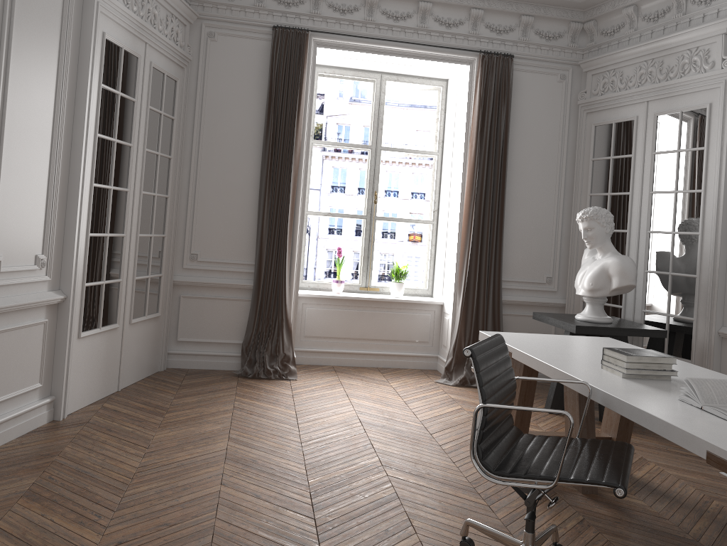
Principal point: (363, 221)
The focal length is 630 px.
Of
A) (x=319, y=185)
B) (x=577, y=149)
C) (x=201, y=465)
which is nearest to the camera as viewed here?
(x=201, y=465)

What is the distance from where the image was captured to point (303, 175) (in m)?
5.76

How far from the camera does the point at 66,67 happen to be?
3856 millimetres

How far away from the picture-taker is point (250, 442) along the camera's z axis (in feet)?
12.5

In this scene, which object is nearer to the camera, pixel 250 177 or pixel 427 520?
pixel 427 520

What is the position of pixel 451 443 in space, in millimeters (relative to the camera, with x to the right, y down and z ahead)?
(569, 1433, 4070)

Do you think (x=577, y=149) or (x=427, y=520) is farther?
(x=577, y=149)

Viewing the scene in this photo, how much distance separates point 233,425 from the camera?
13.5ft

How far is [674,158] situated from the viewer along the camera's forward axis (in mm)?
5133

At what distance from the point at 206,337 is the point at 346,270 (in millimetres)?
3976

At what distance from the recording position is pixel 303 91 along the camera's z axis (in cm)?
569

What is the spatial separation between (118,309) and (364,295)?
98.8 inches

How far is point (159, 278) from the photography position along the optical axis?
5293 mm

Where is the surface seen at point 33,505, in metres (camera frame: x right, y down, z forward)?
(-1.47, 1.26, 2.80)

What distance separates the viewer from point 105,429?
12.7ft

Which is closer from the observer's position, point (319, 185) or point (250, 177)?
point (250, 177)

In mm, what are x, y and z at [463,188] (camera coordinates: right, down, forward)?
(964, -325, 6020)

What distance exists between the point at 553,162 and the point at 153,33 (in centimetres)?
384

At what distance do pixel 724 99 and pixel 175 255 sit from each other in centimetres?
462

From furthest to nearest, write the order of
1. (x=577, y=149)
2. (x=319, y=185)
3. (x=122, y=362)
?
(x=319, y=185)
(x=577, y=149)
(x=122, y=362)

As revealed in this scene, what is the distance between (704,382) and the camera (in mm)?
2431

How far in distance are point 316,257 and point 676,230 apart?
5.37 m

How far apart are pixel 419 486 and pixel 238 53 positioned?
404cm
